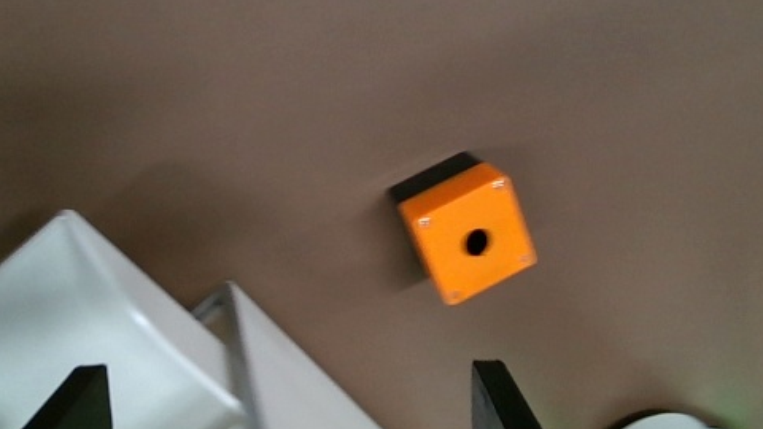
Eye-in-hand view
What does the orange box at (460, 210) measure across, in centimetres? 7.8
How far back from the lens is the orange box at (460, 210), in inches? 16.8
